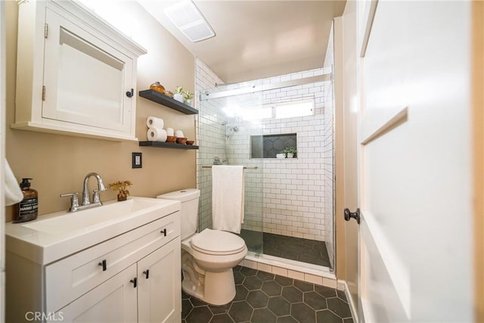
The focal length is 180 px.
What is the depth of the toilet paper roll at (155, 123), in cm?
156.2
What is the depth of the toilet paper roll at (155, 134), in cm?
154.6
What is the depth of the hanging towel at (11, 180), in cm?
70.9
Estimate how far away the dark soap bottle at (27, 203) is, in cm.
88.1
